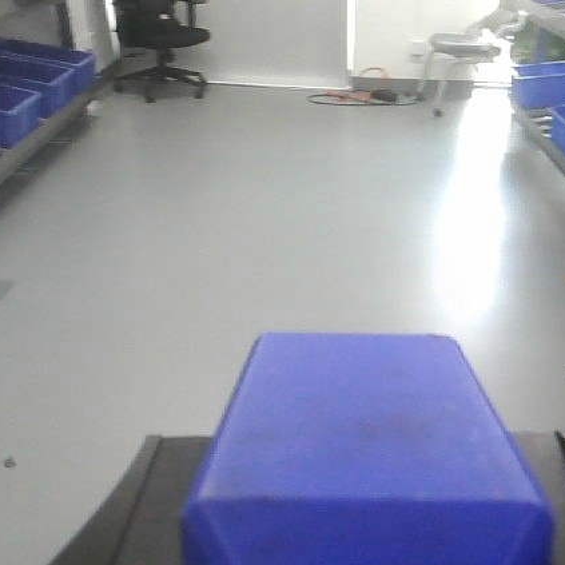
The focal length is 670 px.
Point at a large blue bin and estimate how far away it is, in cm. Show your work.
Position in the image: (366, 504)
Edge pixels: (193, 487), (538, 487)
Apparent span = 538 - 193 = 345 px
True span ≈ 3.9 cm
Depth = focal length · true span / apparent span = 670 · 3.9 / 345 = 7.6 cm
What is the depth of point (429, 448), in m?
0.083
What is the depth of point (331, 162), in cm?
333.7
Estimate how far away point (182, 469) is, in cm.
9.7
